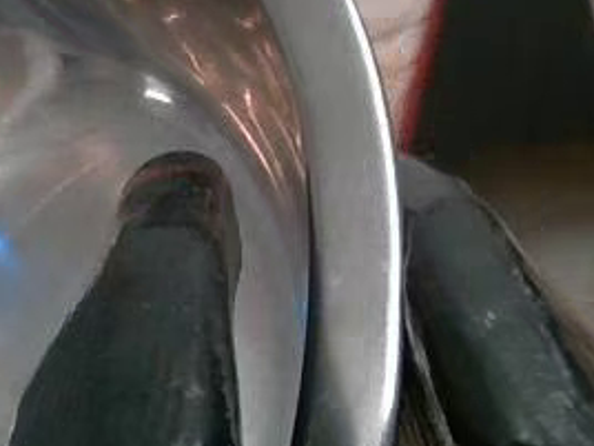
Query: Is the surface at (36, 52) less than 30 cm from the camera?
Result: yes
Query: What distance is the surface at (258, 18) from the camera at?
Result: 10.0 cm
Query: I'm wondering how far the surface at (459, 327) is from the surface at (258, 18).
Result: 4.6 cm
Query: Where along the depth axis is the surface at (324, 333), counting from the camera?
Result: 7.0 cm
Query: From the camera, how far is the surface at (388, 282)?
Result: 7.0 cm
